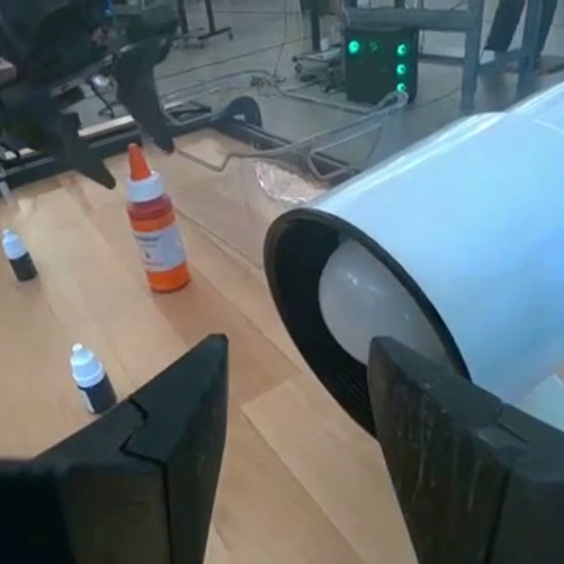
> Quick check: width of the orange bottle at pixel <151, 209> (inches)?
1.3
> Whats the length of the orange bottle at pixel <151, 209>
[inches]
4.6
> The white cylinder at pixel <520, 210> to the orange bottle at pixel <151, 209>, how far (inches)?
10.8
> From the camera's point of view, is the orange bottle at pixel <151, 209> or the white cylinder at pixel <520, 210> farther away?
orange bottle
